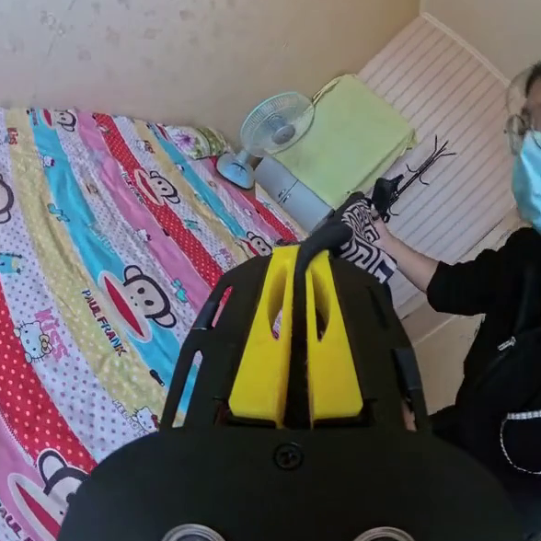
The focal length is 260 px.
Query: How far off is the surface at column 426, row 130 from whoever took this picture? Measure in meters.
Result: 1.967
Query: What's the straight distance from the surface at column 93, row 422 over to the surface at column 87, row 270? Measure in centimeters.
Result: 33.8
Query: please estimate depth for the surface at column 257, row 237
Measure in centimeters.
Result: 114.4
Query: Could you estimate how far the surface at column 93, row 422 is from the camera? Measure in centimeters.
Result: 35.9
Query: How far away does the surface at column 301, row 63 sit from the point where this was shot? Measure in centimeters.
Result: 149.4
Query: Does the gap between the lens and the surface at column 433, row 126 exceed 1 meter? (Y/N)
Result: Y
